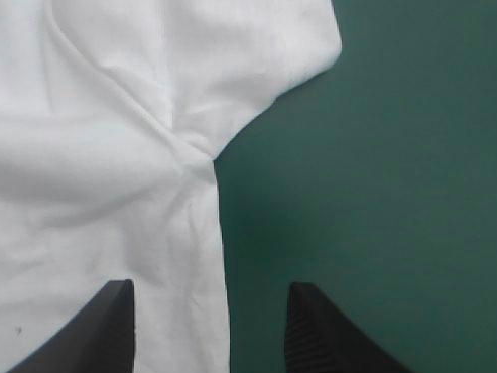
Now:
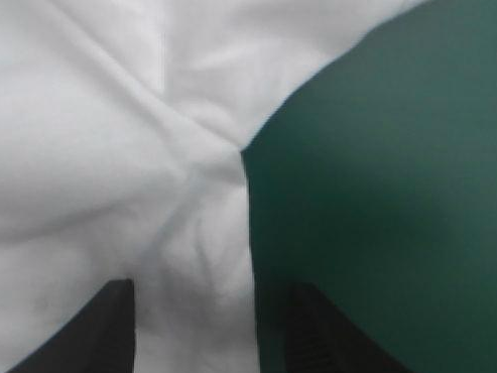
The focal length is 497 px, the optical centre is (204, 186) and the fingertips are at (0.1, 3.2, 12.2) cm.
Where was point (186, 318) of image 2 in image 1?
[182, 270]
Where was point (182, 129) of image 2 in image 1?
[181, 147]
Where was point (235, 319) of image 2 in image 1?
[211, 268]
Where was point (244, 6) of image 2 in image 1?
[213, 83]
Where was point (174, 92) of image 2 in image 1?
[177, 127]
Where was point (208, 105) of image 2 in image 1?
[195, 134]
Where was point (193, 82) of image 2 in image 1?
[187, 121]
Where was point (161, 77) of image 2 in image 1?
[170, 119]
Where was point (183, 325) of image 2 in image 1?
[180, 276]
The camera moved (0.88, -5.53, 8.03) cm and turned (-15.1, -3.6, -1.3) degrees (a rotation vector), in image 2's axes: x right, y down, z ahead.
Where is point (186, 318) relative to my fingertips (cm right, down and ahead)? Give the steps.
Same point in image 1: (182, 270)
Lens distortion: small
Without the rotation = (182, 270) rotated by (15.1, 3.6, 1.3) degrees = (213, 138)
Shift in y = 138 − 318 = -180 px
Pixels from centre = 138 − 186 = -48 px
Depth = (focal length × move down − pixels from centre × move ahead) ÷ shift = (497 × (-5.53) − (-48) × 8.03) ÷ (-180) = (-2748.41 − (-385.44)) ÷ (-180) = -2362.97 ÷ (-180) = 13.1 cm
Right of the camera = (x − centre x) × depth ÷ focal length = (186 − 204) × 13.1 ÷ 497 = -0.5 cm
Down from the camera = (y − centre y) × depth ÷ focal length = (318 − 186) × 13.1 ÷ 497 = 3.5 cm
Offset = (right, down, depth) − fingertips = (-0.5, 3.5, 13.1) − (0.1, 3.2, 12.2) = (-0.6, 0.3, 0.9) cm
Is that point where the fingertips would close? maybe
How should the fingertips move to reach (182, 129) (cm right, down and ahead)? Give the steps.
Same point in image 1: (181, 147)
Lens distortion: small
Without the rotation = (181, 147) rotated by (15.1, 3.6, 1.3) degrees = (214, 9)
Shift in y = 9 − 129 = -120 px
Pixels from centre = 9 − 186 = -177 px
Depth = (focal length × move down − pixels from centre × move ahead) ÷ shift = (497 × (-5.53) − (-177) × 8.03) ÷ (-120) = (-2748.41 − (-1421.31)) ÷ (-120) = -1327.1 ÷ (-120) = 11.1 cm
Right of the camera = (x − centre x) × depth ÷ focal length = (182 − 204) × 11.1 ÷ 497 = -0.5 cm
Down from the camera = (y − centre y) × depth ÷ focal length = (129 − 186) × 11.1 ÷ 497 = -1.3 cm
Offset = (right, down, depth) − fingertips = (-0.5, -1.3, 11.1) − (0.1, 3.2, 12.2) = (-0.6, -4.5, -1.1) cm
Is that point where the fingertips would close? no
